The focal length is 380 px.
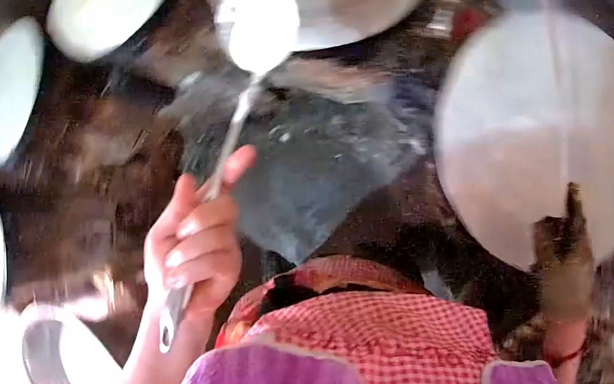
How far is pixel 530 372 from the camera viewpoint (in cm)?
26.8

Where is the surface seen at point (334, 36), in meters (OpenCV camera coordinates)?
(0.044, -0.231, 0.528)

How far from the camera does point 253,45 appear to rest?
36.2 cm

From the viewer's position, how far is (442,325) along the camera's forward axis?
0.350 m

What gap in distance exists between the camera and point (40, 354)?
2.994 ft

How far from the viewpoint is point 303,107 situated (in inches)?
53.69

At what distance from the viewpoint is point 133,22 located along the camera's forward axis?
0.601m

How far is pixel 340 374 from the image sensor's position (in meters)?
0.229

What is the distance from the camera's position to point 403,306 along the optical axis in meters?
0.379

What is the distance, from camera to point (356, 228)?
1339 mm

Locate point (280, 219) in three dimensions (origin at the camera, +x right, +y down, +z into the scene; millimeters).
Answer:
(-101, 104, 1421)

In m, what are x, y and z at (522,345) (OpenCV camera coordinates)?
(0.387, 0.282, 0.550)
